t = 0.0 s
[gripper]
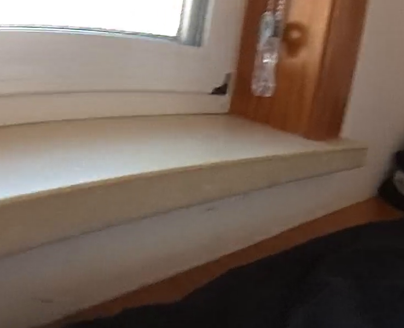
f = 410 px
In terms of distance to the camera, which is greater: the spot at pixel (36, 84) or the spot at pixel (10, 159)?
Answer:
spot at pixel (36, 84)
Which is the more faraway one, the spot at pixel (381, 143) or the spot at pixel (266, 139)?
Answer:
spot at pixel (381, 143)
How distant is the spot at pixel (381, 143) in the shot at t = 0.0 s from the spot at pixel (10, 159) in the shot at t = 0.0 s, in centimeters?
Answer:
60.1
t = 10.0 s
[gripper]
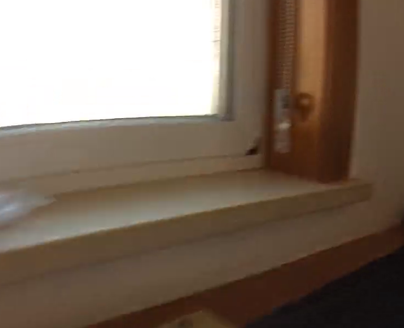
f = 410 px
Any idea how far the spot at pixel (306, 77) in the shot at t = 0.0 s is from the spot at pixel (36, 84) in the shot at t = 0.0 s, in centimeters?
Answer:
26.4
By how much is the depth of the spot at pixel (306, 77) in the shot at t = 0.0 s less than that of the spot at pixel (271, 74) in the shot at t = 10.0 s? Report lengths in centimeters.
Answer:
16.7
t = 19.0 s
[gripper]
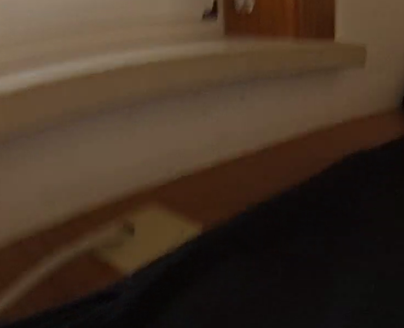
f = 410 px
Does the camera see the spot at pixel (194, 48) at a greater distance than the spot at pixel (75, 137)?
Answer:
yes
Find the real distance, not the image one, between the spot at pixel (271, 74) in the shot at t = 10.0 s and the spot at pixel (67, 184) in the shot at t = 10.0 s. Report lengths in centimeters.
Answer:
32.8
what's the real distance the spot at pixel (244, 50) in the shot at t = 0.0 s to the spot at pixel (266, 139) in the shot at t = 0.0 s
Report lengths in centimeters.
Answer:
13.5
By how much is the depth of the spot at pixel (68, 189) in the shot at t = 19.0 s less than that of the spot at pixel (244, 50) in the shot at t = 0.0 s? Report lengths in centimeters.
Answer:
15.7
